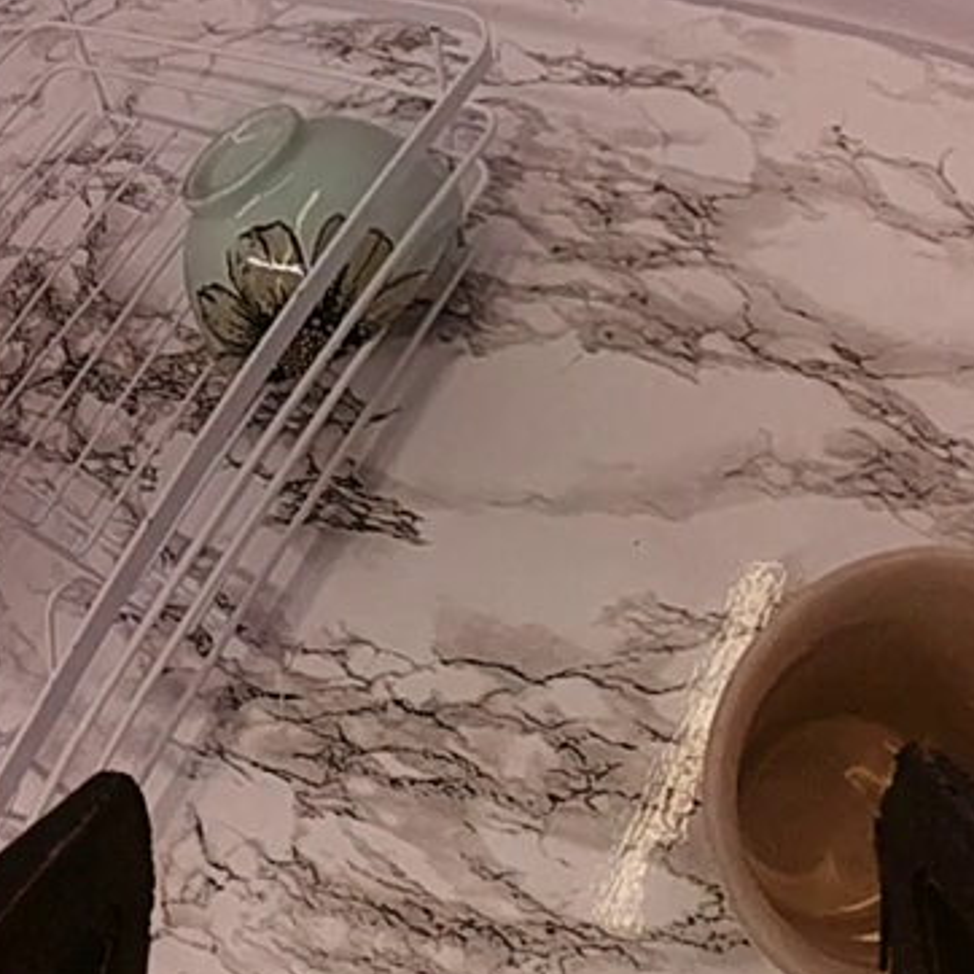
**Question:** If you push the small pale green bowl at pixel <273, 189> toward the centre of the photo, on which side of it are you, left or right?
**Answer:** Left

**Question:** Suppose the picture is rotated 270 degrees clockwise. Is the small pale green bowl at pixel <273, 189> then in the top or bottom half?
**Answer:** Bottom

